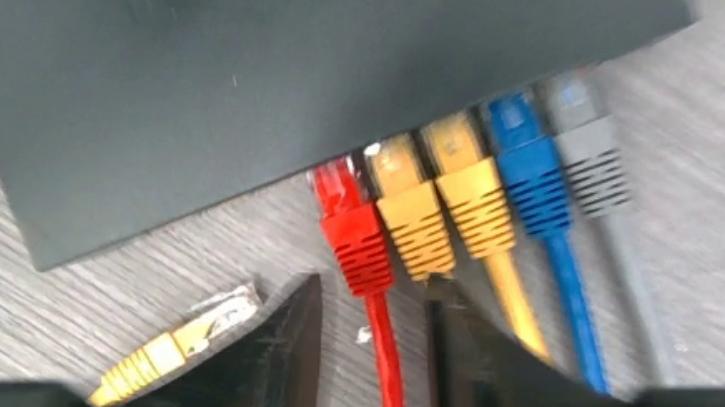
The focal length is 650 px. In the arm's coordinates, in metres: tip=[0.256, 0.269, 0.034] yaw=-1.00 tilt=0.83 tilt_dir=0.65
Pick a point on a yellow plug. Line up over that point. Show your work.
Yellow plug: at (408, 203)
Spot straight below the gripper: (380, 292)
Gap right in the image ≈ 0.006 m
Gap up in the image ≈ 0.021 m
Image right, in the arm's axes = (cos(yaw), sin(yaw)) = (cos(-1.00), sin(-1.00)) = (0.540, -0.841)
Image up, in the arm's axes = (-sin(yaw), cos(yaw)) = (0.841, 0.540)
Move = gap right × image right + gap up × image up = 0.006 × (0.540, -0.841) + 0.021 × (0.841, 0.540) = (0.021, 0.006) m
New position = tip + move = (0.256, 0.269) + (0.021, 0.006) = (0.277, 0.275) m
Distance to move = √(0.021² + 0.006²) = 0.022 m
Lined up before moving (within 0.02 m)? 0.022 ≥ 0.02, so no
